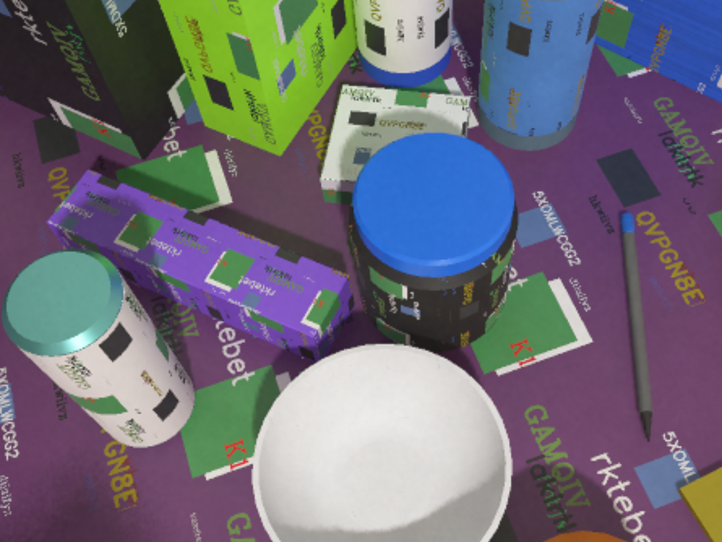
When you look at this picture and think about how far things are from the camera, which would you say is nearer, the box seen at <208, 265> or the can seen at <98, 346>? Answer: The can.
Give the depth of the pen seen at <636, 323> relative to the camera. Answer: 480 mm.
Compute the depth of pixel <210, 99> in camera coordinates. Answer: 552 mm.
